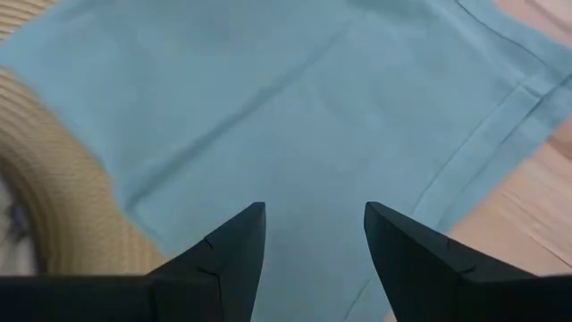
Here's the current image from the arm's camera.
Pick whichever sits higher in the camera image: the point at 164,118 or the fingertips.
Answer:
the point at 164,118
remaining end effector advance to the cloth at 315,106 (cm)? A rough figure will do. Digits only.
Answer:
7
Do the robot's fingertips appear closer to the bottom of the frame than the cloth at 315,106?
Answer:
yes
